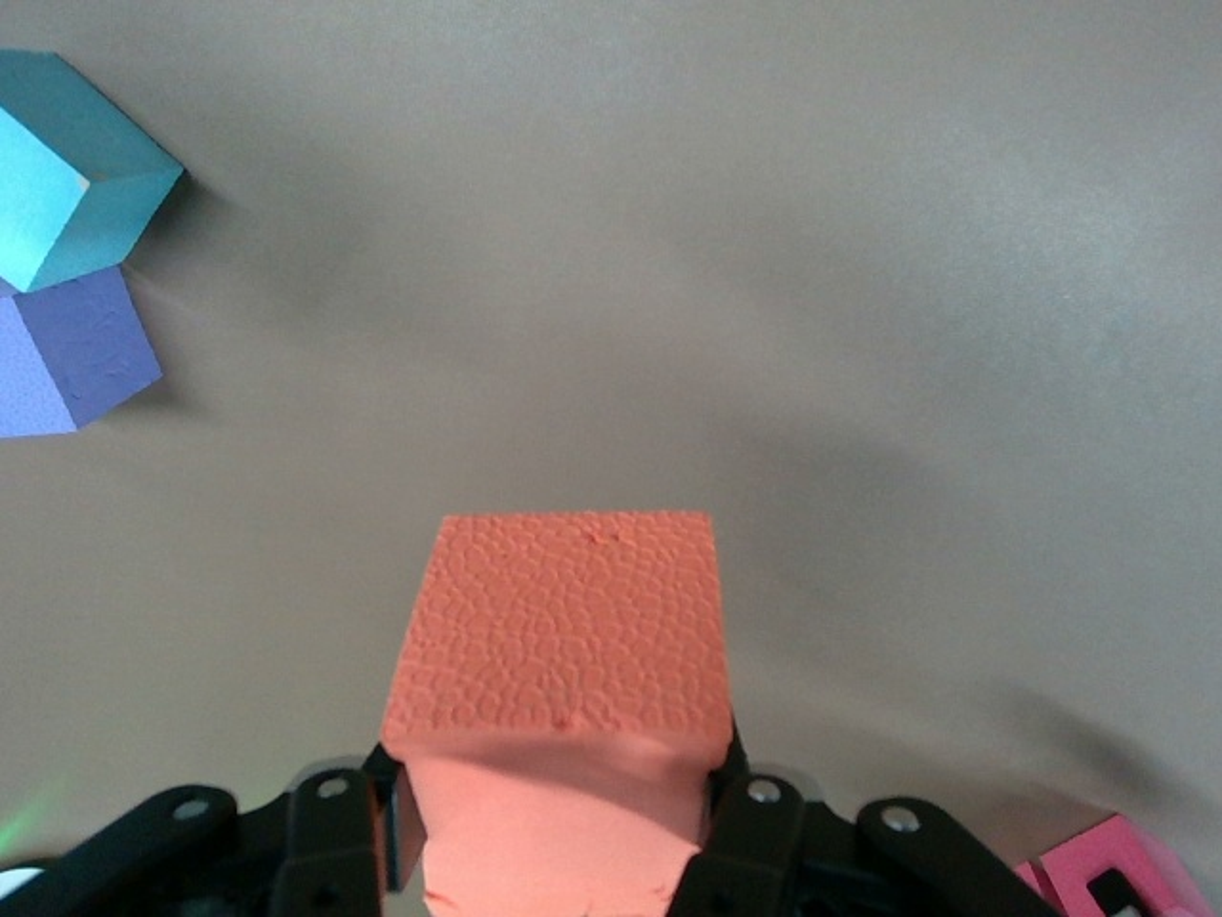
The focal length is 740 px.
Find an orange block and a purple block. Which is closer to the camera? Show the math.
Orange block: at (558, 725), depth ≈ 11.9 cm
Purple block: at (79, 358), depth ≈ 31.6 cm
Comparison: 11.9 < 31.6
Closer to the camera: orange block
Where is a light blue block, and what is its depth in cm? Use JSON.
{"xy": [86, 180], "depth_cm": 26.8}
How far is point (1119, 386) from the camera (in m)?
0.340
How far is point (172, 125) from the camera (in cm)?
31.0
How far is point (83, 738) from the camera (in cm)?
49.4
